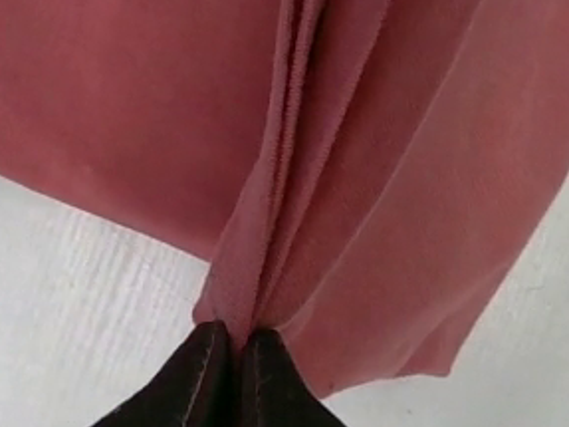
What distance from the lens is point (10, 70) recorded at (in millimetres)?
260

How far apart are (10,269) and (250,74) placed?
0.375ft

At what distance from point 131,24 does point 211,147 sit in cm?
4.8

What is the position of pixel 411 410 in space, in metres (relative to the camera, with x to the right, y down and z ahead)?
(0.049, 0.077, 0.300)

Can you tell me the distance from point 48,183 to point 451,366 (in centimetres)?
16.5

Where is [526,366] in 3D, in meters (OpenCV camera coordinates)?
(0.094, 0.059, 0.299)

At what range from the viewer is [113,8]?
25.9 cm

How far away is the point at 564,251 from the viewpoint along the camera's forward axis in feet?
0.954

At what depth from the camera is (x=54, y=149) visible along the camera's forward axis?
0.268m

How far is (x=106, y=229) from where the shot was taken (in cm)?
28.3

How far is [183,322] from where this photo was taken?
0.290 meters

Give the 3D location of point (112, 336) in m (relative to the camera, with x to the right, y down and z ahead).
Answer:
(-0.065, 0.047, 0.290)

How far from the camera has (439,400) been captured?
300 millimetres

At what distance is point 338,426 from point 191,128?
0.604ft

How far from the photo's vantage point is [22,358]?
11.43 inches

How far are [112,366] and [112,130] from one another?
9.1 cm

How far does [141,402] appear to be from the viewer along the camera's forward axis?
103 millimetres
